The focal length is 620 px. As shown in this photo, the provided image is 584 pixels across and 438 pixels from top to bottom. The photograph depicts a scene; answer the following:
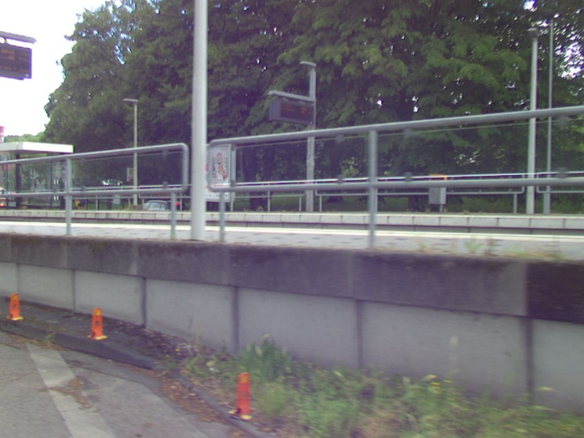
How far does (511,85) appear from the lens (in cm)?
2770

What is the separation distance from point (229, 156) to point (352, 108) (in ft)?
25.5

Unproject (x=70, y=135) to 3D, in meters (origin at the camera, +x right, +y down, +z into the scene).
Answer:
(-14.60, -5.37, 39.42)

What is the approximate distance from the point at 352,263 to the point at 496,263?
102 cm

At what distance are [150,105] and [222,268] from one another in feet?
95.1

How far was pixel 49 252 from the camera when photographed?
6.76 m

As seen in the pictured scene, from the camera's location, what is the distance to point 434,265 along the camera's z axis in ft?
13.7

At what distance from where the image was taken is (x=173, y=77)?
112 feet

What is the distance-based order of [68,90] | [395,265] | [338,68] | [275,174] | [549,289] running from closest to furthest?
[549,289]
[395,265]
[338,68]
[275,174]
[68,90]

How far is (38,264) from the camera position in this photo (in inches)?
271

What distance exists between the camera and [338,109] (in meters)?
26.5

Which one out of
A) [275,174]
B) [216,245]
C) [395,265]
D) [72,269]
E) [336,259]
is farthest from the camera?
[275,174]

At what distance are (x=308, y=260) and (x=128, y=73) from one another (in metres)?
31.5

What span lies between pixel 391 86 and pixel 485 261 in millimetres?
22182

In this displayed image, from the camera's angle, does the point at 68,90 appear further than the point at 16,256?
Yes

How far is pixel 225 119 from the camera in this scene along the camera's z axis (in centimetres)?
2980

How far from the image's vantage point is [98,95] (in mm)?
40440

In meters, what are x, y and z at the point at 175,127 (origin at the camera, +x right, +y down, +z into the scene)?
(-6.05, -4.60, 31.47)

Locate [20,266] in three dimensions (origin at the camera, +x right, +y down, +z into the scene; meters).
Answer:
(-3.31, 0.57, 7.27)

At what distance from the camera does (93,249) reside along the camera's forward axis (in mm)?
6301

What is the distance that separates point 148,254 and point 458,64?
19.7 m

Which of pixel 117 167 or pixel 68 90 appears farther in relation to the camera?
pixel 117 167

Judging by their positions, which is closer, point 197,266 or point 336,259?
point 336,259
